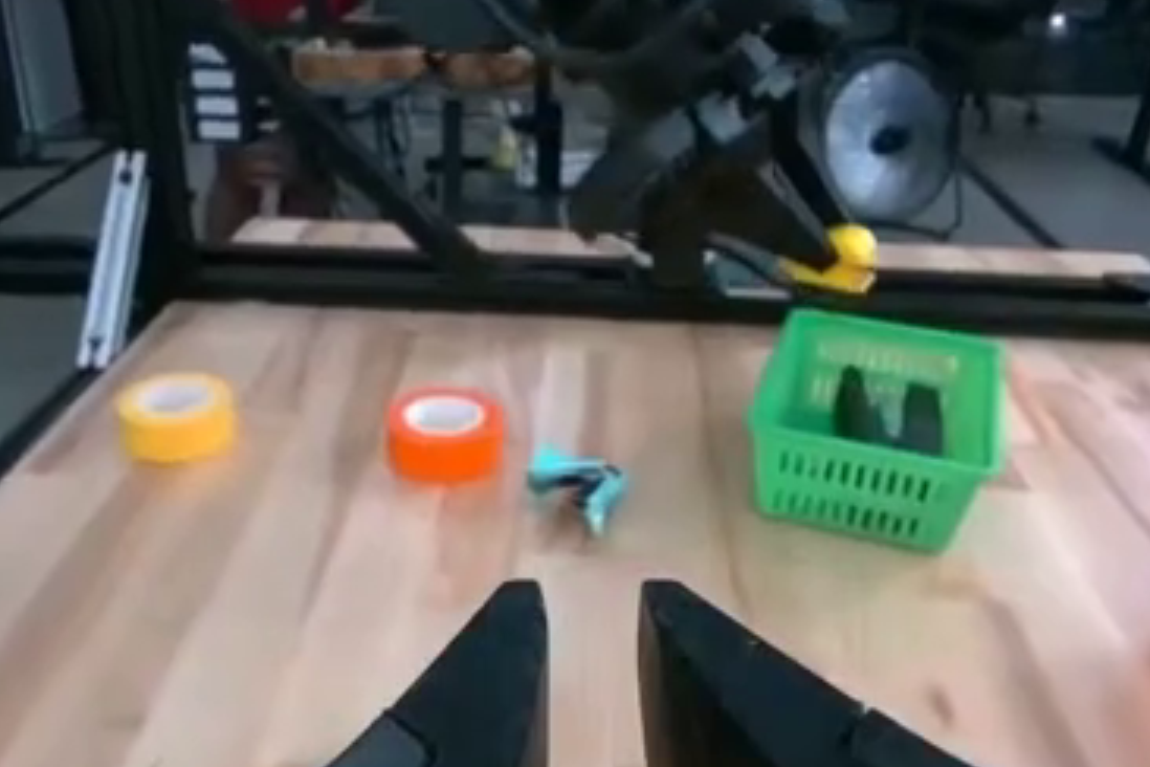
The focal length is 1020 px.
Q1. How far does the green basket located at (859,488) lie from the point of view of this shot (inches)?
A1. 18.8 inches

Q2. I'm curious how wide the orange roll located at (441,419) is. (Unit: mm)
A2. 59 millimeters

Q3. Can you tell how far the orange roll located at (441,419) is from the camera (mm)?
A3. 557 millimeters

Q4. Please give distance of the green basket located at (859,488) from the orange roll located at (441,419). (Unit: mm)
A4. 220 millimeters

